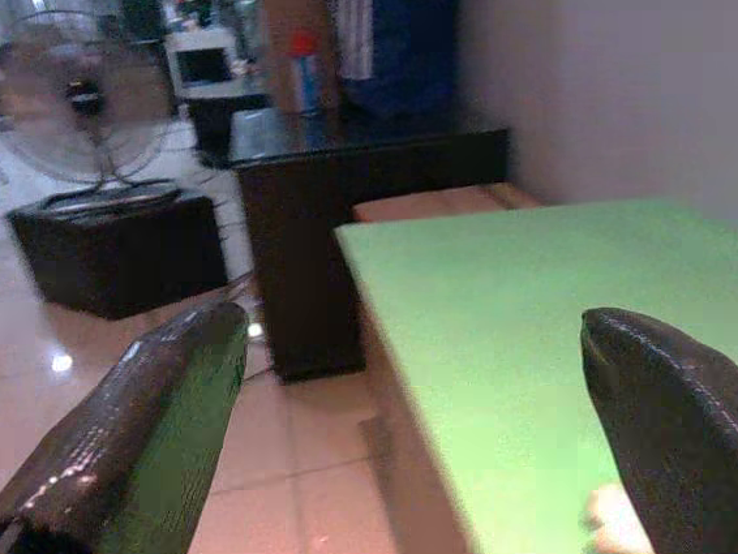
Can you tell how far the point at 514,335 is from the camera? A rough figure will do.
The point at 514,335 sits about 42cm away.

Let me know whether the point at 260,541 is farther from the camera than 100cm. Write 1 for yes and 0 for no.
0

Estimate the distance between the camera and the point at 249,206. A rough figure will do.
The camera is 91cm from the point at 249,206.

